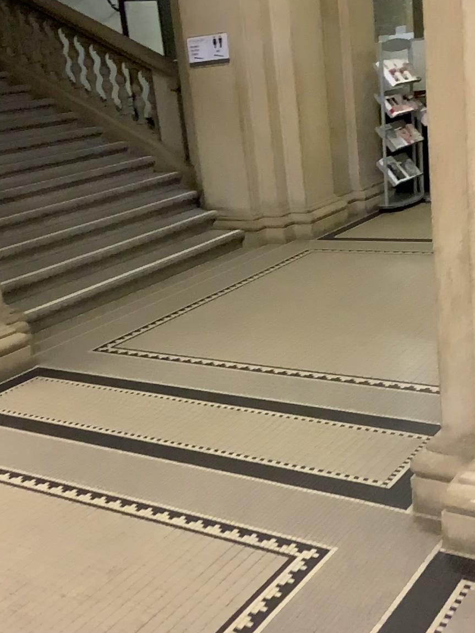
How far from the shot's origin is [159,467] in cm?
371

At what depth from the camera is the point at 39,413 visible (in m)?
4.43

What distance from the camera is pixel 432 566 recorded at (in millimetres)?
2786

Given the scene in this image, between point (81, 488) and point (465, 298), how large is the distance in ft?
5.79

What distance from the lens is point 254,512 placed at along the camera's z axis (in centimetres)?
324

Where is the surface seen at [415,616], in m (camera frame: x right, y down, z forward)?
(0.52, 0.87, 2.54)

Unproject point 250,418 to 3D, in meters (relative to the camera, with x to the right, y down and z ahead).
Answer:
(0.06, 0.48, 4.13)

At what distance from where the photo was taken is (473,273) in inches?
105

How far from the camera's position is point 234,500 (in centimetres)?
335

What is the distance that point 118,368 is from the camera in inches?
197

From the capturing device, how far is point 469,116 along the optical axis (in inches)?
101

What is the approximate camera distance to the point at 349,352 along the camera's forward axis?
4681 mm

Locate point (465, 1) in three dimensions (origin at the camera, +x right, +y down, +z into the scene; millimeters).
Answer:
(644, -891, 2474)
